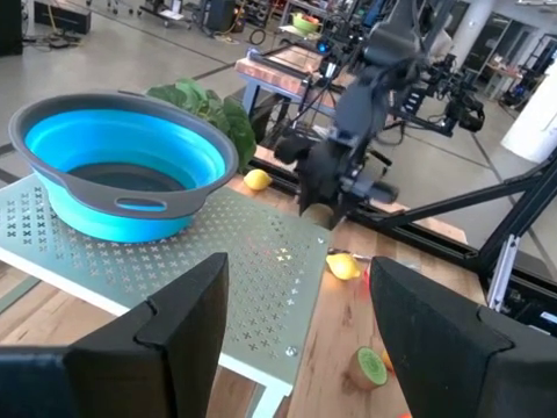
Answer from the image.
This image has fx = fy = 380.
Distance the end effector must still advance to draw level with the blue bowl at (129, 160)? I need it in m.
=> 0.327 m or so.
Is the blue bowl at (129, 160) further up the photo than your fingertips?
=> Yes.
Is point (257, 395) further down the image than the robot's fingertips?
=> Yes.
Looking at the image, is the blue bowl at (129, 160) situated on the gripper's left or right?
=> Left, I think.
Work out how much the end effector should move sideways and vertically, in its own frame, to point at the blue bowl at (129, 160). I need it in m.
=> Shift 0.166 m left and 0.036 m down.
